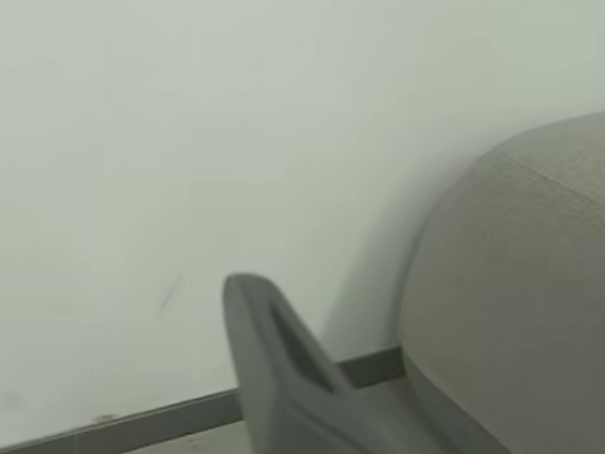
**Question:** Depth of the surface at (312, 415) from the viewer? Round it.
**Answer:** Somewhere near 8 cm.

**Question:** How far from the camera would you say the surface at (171, 109) is? Round it.
**Answer:** It's 59 cm away.

**Question:** If I'm looking through this camera, how far away is the surface at (166, 357)? Round it.
**Answer:** It's roughly 73 cm from the lens.

**Question:** From the camera's point of view, is the surface at (278, 205) more than 42 cm away?
**Answer:** Yep

**Question:** Where along the depth axis is the surface at (212, 450), counting from the camera? Round it.
**Answer:** 79 cm from the camera.

**Question:** Has the surface at (354, 114) got more than 150 cm of space between it and the camera?
**Answer:** Nope

**Question:** So how far away from us is the surface at (182, 435) in this picture? Round it.
**Answer:** About 79 cm.

**Question:** What distance separates the surface at (278, 205) from the surface at (166, 357)? Round it.
**Answer:** 19 cm

